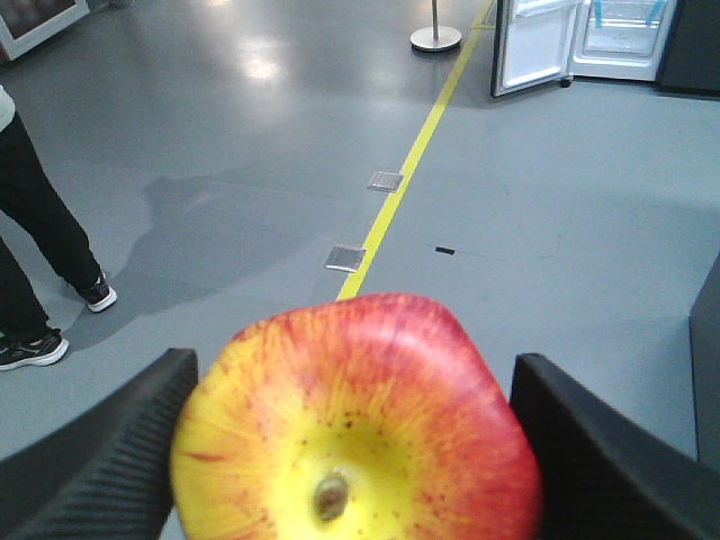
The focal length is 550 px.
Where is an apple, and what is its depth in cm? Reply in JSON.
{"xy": [349, 419], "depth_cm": 10.1}
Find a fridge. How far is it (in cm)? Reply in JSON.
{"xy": [548, 39], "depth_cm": 234.4}
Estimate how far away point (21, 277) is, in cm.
149.9
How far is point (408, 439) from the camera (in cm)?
10.0
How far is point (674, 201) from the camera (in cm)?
191.1
